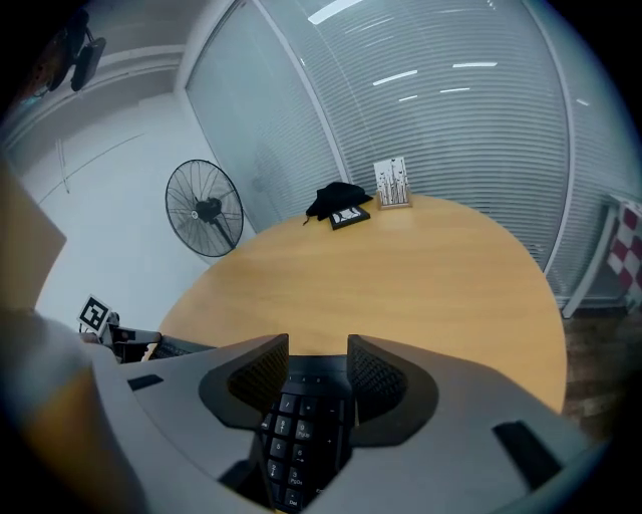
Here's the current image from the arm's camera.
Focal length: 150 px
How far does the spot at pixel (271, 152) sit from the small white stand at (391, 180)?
The distance is about 0.784 m.
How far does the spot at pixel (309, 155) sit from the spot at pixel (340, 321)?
The distance is about 0.839 m.
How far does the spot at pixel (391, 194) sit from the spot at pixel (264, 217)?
The distance is about 1.078 m.
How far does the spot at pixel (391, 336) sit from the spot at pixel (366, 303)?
The distance is about 0.055 m.
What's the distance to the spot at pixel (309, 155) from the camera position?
Estimated at 0.720 m.
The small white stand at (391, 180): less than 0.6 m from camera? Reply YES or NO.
YES.
